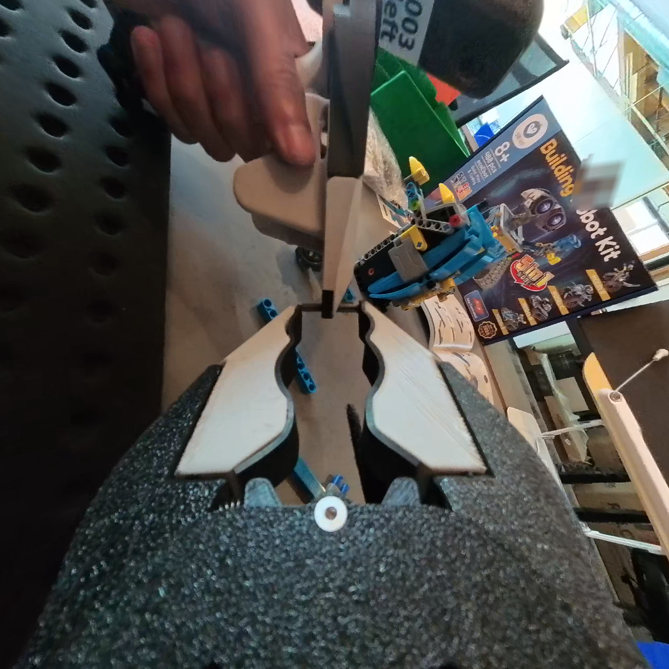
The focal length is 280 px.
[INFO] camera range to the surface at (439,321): 362 mm
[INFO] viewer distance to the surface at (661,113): 3243 mm
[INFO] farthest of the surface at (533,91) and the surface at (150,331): The surface at (533,91)
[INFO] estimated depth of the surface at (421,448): 67 mm
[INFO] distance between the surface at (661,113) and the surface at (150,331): 5579 mm
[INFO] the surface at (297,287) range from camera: 227 mm
